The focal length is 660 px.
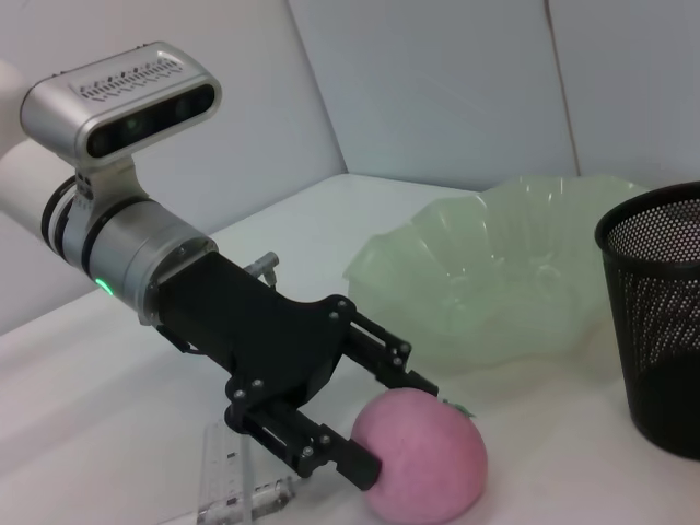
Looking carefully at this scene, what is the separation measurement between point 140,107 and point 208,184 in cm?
57.8

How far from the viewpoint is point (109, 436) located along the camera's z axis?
1.586 ft

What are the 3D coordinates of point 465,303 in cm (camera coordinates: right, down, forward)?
(8.1, 2.9, 49.4)

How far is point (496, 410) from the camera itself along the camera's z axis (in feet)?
1.237

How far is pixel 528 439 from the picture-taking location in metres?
0.349

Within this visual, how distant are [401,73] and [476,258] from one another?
29.8 centimetres

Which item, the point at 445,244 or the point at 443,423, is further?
the point at 445,244

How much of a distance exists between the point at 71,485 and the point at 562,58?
49.2 centimetres

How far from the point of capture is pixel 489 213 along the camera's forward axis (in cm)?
52.8

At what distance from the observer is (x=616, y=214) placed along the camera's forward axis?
32.0 cm

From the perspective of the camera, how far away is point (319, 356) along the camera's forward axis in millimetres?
313

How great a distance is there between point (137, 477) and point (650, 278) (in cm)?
33.0

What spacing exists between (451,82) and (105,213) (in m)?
0.434

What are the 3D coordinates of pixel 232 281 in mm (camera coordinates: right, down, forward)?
(-64, 9, 339)

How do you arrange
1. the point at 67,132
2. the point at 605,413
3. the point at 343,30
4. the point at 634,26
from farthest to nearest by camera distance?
the point at 343,30
the point at 634,26
the point at 605,413
the point at 67,132

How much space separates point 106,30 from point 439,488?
67.7 cm

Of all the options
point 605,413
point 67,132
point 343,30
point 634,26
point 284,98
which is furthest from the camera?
point 284,98

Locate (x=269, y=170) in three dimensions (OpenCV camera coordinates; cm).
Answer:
(-11.9, -12.9, 89.8)

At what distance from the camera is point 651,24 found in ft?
1.567

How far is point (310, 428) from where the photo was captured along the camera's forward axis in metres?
0.294

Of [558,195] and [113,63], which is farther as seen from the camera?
[558,195]

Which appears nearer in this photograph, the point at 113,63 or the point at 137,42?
the point at 113,63

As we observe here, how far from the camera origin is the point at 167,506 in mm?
391
